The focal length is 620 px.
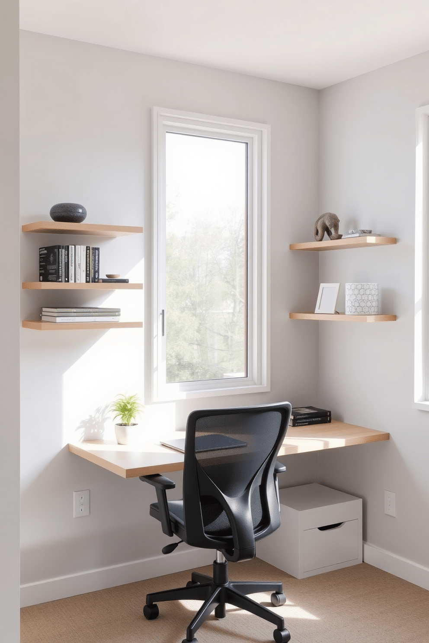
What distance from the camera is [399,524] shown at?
3240 mm

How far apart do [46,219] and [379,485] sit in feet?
7.28

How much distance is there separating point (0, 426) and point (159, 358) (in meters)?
1.97

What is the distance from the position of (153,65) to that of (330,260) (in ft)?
4.85

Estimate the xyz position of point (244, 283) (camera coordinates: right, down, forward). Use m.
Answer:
(0.18, -0.22, 3.61)

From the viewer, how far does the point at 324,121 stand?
373 cm

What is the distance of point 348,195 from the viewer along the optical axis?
3.55 metres

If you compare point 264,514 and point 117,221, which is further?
point 117,221

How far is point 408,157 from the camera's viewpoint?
10.4 ft

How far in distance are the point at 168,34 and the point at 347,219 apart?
140 centimetres

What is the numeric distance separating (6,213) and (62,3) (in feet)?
5.57

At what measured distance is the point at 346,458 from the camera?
3.59 m

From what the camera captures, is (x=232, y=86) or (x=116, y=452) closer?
(x=116, y=452)

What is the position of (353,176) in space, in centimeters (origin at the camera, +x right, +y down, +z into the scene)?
(79, -82, 352)

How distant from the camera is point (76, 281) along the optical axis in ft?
9.17

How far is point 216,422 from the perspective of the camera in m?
2.38

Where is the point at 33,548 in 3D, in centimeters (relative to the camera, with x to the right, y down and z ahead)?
(-85, 106, 291)

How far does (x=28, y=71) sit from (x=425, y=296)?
2196 millimetres

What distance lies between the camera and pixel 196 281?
11.3 ft

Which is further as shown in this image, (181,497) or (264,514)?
(181,497)

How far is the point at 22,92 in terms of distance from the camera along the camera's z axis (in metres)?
2.84
